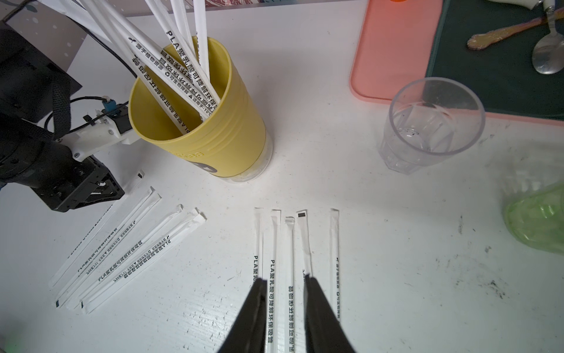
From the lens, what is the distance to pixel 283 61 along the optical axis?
377 millimetres

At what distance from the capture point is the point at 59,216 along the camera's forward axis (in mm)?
389

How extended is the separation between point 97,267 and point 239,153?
0.33 metres

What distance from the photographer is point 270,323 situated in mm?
257

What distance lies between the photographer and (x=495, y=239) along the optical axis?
23.2cm

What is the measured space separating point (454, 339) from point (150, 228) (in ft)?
1.44

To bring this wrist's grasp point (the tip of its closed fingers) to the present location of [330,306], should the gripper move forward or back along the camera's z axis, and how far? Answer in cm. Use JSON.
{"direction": "back", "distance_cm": 2.2}

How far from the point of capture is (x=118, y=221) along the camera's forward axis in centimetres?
35.5

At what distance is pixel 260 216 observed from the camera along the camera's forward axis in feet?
0.99

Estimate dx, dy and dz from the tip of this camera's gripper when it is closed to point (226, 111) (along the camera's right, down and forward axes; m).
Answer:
(-0.054, -0.107, 0.094)

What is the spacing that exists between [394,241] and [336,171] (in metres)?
0.11

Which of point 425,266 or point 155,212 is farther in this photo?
point 155,212

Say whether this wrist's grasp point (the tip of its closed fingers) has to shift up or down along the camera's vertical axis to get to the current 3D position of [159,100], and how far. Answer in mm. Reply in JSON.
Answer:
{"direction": "up", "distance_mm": 124}

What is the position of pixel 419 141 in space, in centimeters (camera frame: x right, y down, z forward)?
(19.0, -4.2, 27.5)

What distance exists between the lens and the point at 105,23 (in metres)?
0.17

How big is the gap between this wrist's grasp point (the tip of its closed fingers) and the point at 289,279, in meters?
0.19

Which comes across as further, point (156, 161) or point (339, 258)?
point (156, 161)

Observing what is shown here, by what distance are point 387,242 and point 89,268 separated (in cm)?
48.1

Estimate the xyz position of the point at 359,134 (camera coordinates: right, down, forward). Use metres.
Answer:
(0.118, -0.056, 0.303)

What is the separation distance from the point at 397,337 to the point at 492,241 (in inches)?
6.02

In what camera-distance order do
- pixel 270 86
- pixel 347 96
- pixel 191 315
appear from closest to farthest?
pixel 191 315 → pixel 347 96 → pixel 270 86

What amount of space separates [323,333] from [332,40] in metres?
0.42

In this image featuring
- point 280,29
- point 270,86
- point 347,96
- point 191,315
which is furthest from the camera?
point 280,29

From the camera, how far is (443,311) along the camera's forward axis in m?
0.22

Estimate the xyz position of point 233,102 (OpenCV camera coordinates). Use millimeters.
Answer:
(-48, -65, 193)

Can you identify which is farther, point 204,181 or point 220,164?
point 204,181

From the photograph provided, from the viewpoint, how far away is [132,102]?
0.21m
